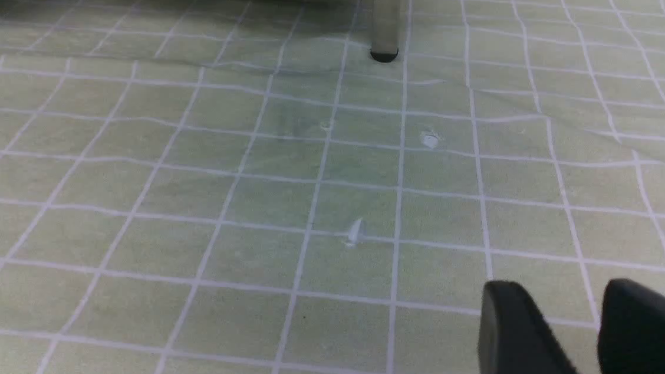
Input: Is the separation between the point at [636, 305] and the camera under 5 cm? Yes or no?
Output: No.
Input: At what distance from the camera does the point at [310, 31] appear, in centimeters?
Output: Around 44.7 cm.
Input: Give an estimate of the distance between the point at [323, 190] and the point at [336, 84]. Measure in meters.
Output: Around 0.110 m.
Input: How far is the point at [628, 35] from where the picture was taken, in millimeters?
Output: Around 459 mm.
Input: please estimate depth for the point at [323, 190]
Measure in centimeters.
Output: Around 31.2 cm.
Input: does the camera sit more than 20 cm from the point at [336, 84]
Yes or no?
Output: Yes.
